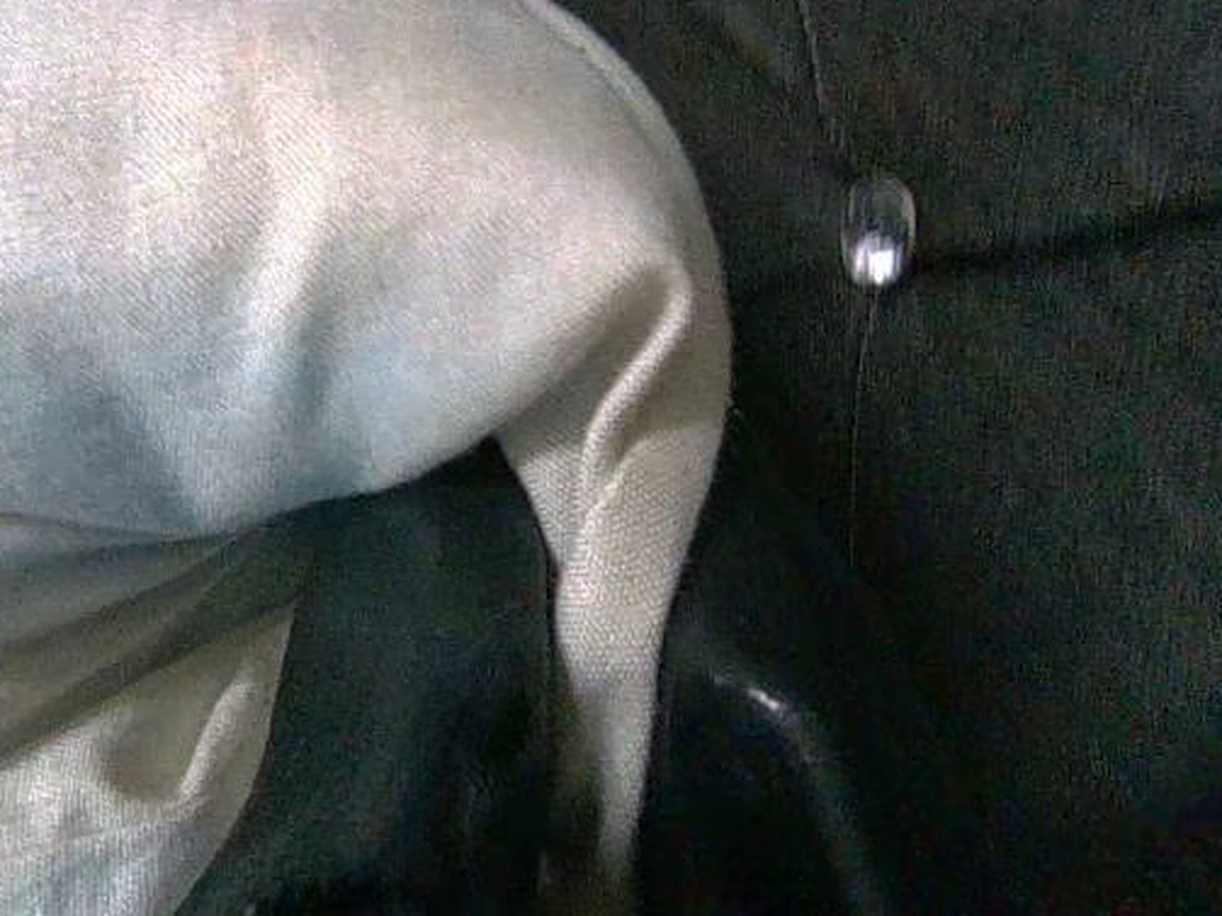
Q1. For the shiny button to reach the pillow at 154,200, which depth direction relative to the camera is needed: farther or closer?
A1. Closer

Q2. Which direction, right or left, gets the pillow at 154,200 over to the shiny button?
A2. Right

